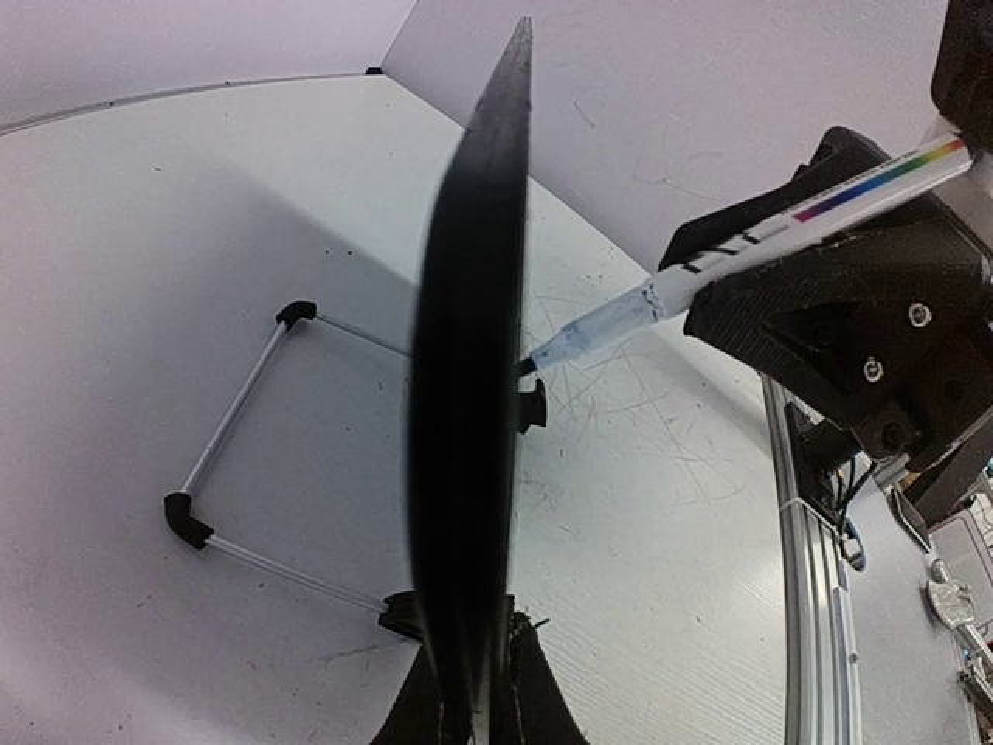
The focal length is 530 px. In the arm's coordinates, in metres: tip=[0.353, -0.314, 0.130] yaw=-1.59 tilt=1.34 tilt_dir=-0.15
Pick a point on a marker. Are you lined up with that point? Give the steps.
Marker: pixel (911, 174)
Where the gripper would land, going straight down: (318, 716)
Offset right in the picture ≈ 0.049 m
Offset up in the picture ≈ 0.060 m
Picture right, in the arm's axes = (cos(yaw), sin(yaw)) = (cos(-1.59), sin(-1.59)) = (-0.019, -1.000)
Picture up, in the arm's axes = (-sin(yaw), cos(yaw)) = (1.000, -0.019)
Move = offset right × picture right + offset up × picture up = 0.049 × (-0.019, -1.000) + 0.060 × (1.000, -0.019) = (0.059, -0.050) m
Goal = tip + move = (0.353, -0.314) + (0.059, -0.050) = (0.412, -0.364) m
Length of the move = √(0.059² + (-0.050)²) = 0.077 m
Lined up (within 0.02 m)? 0.077 ≥ 0.02, so no
